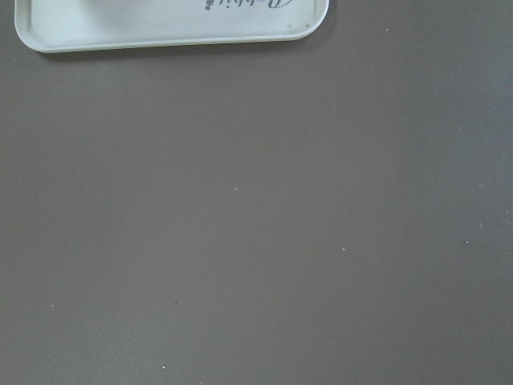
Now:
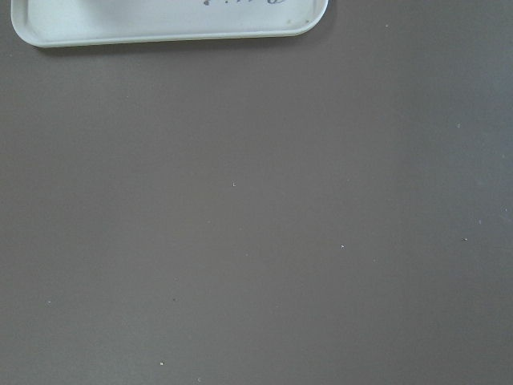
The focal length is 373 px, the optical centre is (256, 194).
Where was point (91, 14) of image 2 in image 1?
[93, 19]
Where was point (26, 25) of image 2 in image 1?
[29, 31]
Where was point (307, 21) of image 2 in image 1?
[307, 25]
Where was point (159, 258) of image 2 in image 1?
[161, 262]
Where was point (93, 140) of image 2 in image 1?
[95, 145]
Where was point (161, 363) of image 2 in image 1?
[163, 367]
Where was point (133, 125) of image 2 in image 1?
[135, 130]
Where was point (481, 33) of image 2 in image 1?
[481, 36]
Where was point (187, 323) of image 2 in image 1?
[189, 326]
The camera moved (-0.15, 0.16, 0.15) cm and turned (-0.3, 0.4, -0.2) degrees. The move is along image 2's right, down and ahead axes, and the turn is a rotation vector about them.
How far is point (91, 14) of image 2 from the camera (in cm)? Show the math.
Match in image 1: (93, 19)
Lens distortion: small
Without the rotation = (93, 19) rotated by (0.3, -0.4, 0.2) degrees = (90, 15)
Disparity in x = 90 - 91 = -1 px, too small to triangulate
Depth by eye: about 36.1 cm
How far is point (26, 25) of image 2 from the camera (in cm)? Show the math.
Match in image 1: (29, 31)
Lens distortion: small
Without the rotation = (29, 31) rotated by (0.3, -0.4, 0.2) degrees = (25, 27)
Disparity in y = 27 - 25 = 2 px, too small to triangulate
Depth by eye: about 36.6 cm
